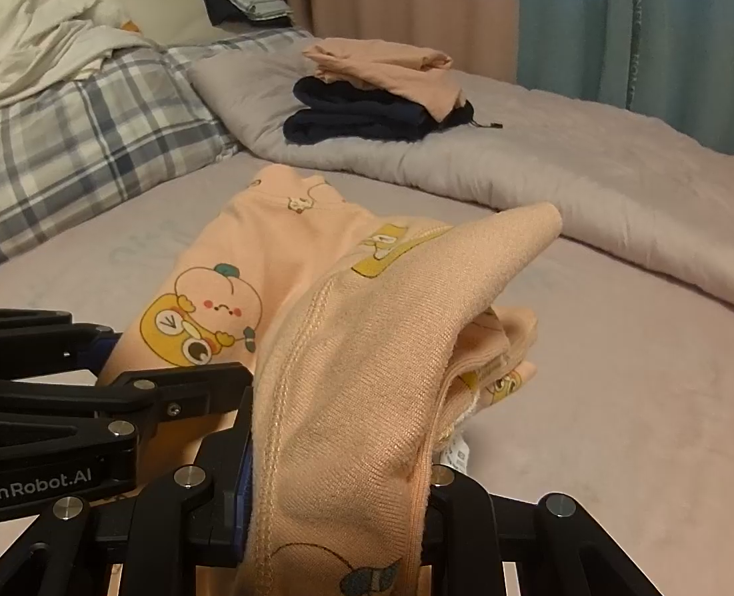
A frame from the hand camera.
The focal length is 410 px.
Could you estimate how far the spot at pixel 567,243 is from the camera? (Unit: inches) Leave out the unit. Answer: 19.8
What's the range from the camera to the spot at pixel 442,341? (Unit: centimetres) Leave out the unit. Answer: 8.3
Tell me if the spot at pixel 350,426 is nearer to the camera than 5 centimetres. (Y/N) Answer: N
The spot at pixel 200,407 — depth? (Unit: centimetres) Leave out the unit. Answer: 12.4
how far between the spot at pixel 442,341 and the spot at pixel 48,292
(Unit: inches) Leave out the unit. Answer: 21.3
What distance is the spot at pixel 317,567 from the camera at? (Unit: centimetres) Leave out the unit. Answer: 6.3
